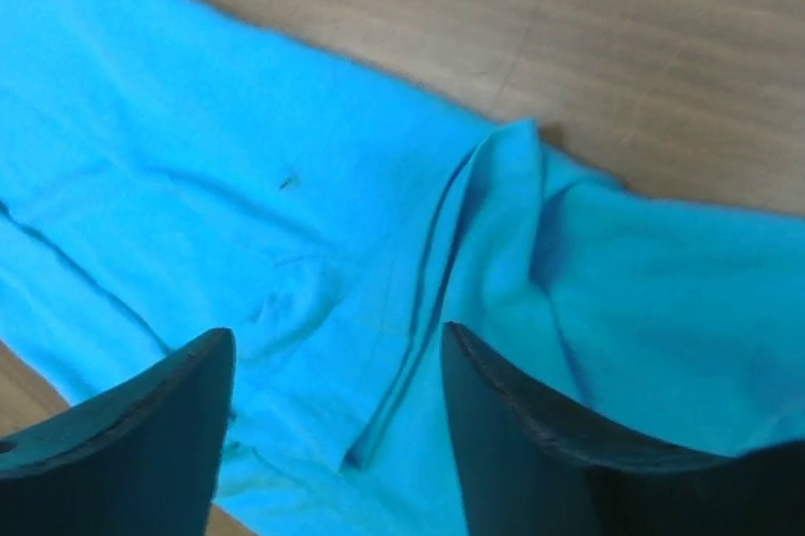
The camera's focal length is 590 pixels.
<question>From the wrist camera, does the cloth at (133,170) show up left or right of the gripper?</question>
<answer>The side of the gripper that the cloth at (133,170) is on is the left.</answer>
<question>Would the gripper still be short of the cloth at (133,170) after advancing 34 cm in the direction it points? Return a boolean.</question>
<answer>False</answer>
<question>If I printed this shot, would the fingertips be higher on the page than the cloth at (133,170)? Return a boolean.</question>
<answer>False.</answer>
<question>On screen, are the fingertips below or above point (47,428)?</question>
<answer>The fingertips appear above point (47,428) in the image.</answer>
